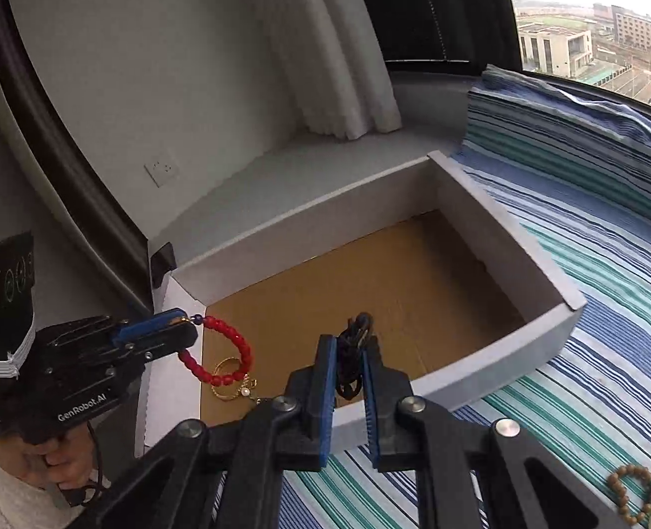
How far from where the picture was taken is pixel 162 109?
716mm

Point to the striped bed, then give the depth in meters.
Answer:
(601, 316), 0.249 meters

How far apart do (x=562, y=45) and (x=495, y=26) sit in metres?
0.152

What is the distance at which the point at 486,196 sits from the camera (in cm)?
31.5

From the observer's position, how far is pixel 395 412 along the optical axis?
0.247 ft

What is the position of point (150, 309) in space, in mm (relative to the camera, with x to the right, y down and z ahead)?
(-511, 131, 786)

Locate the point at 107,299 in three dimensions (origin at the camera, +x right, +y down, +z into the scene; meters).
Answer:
(-0.719, 0.115, 0.820)

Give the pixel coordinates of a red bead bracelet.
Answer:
(223, 356)

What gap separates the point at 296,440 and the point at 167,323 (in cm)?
16.9

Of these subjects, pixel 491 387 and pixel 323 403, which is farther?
pixel 491 387

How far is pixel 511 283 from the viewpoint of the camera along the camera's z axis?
0.302m

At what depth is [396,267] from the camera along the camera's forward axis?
1.390ft

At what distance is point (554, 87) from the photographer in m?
0.371

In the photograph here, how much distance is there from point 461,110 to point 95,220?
0.943 meters

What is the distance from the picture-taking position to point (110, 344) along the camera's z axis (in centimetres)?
18.1

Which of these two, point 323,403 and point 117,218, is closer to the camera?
point 323,403

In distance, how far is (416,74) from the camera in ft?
2.194

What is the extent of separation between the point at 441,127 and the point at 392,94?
14.5 cm

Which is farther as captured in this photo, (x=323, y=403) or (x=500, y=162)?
(x=500, y=162)

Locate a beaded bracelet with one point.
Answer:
(631, 490)
